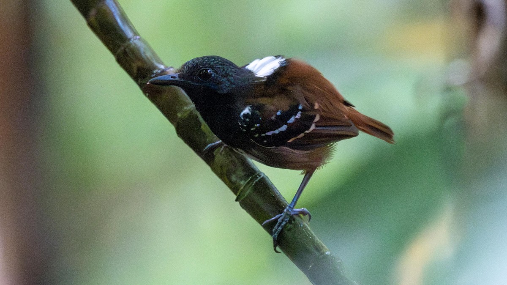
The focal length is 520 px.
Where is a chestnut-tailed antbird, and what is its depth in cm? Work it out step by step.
Position in the image: (272, 114)
Opposite edges: (154, 78), (392, 142)
Apparent span = sqrt((392 - 154)^2 + (142 - 78)^2) = 246 px
True span ≈ 11.2 cm
Distance from the camera = focal length * true span / apparent span = 520 * 11.2 / 246 = 23.7 cm
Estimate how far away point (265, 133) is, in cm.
23.0
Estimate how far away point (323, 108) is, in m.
0.242
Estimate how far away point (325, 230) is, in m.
0.246
